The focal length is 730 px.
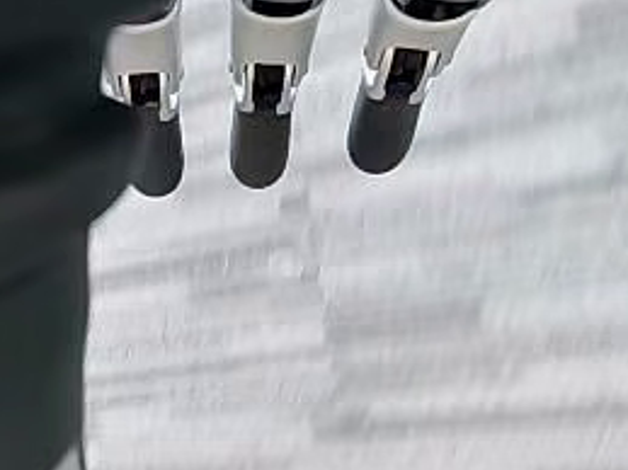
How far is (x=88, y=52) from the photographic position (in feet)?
0.177

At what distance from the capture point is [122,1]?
5.6cm

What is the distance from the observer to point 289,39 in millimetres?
150

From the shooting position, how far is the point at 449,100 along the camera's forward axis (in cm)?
54.3

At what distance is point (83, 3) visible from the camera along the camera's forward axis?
0.051 metres

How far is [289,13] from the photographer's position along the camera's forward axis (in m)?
0.143

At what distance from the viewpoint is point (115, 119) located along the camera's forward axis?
5.9 cm
